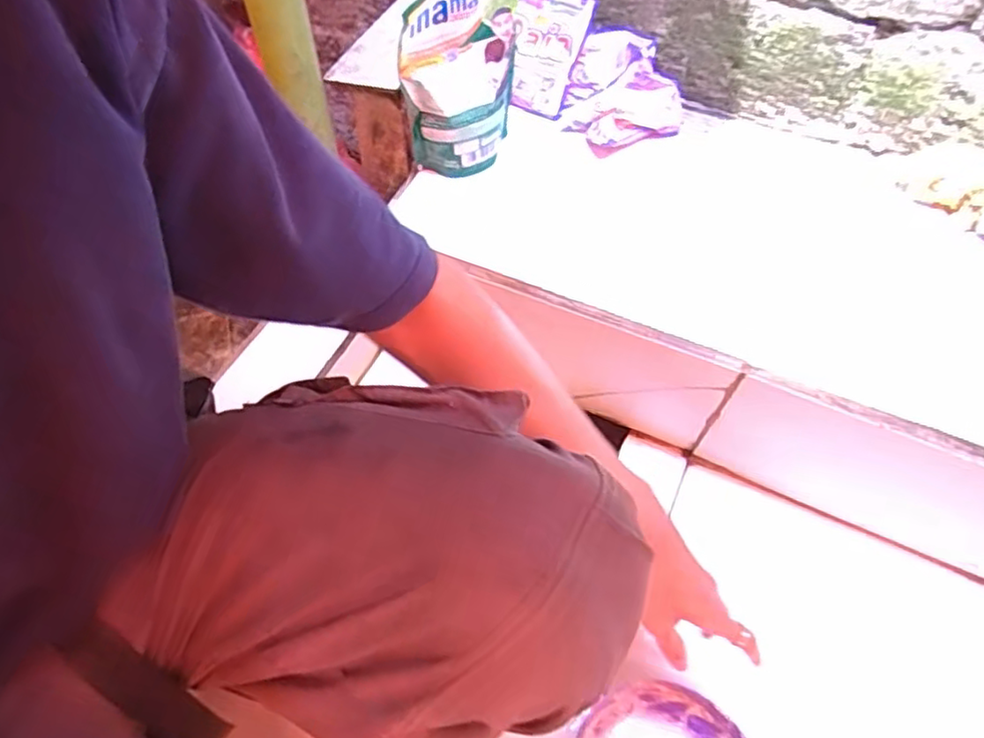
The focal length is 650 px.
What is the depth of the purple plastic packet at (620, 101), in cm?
76.9
